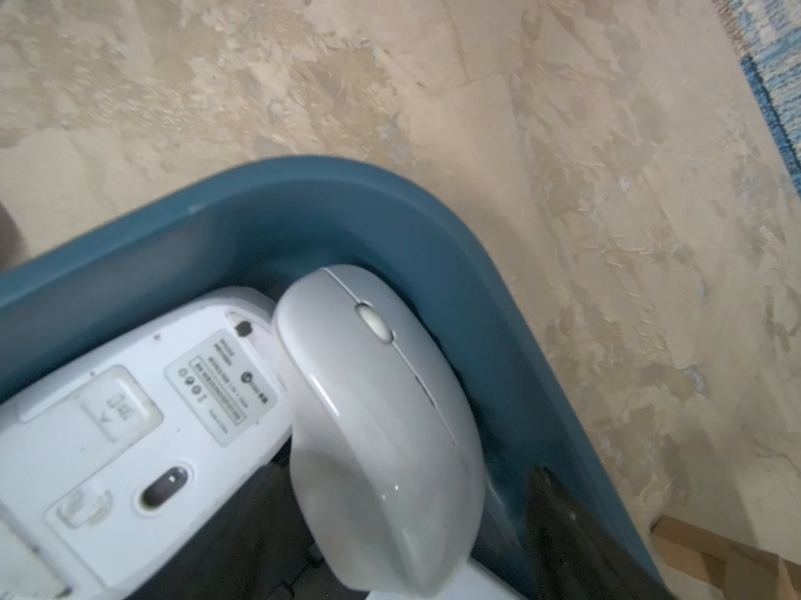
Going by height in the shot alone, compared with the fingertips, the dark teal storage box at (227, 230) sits higher.
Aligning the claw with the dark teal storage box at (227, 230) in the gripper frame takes 1.8in to the left and 2.5in up.
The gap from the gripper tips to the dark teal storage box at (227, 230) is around 3.2in.
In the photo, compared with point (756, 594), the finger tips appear higher.
